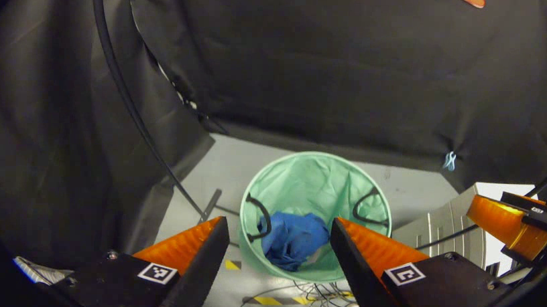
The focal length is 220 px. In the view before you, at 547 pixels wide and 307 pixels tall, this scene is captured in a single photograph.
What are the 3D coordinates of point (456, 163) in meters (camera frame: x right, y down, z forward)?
(1.059, 0.107, 0.914)

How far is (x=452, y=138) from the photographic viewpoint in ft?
2.623

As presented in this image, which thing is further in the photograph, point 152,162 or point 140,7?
point 152,162

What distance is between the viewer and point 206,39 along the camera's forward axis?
2.192 ft

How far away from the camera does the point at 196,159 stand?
3.417 ft

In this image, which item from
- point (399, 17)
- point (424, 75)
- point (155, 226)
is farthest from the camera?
point (155, 226)

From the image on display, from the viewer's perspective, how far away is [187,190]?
0.942 m

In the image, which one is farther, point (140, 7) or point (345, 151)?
point (345, 151)

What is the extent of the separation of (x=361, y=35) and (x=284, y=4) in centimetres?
27.7

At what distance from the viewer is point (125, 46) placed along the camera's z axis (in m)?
0.552

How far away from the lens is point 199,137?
1.069m

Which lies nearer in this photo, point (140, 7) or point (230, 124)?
point (140, 7)

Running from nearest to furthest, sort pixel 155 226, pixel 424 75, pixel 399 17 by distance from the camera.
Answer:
1. pixel 399 17
2. pixel 424 75
3. pixel 155 226

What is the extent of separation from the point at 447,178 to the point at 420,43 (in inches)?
36.95

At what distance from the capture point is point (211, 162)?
3.433 ft

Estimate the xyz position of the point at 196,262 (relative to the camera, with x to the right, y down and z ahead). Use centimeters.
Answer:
(-4.1, 6.6, 9.4)

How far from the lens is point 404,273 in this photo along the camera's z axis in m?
0.067

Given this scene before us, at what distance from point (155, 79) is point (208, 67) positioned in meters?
0.235

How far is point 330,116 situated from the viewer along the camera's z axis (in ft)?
2.931

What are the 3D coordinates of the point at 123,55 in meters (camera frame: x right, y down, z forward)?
(-0.565, -0.384, 0.563)

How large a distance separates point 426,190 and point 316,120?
29.61 inches

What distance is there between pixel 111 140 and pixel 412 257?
0.908m

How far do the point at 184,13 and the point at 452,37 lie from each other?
943mm
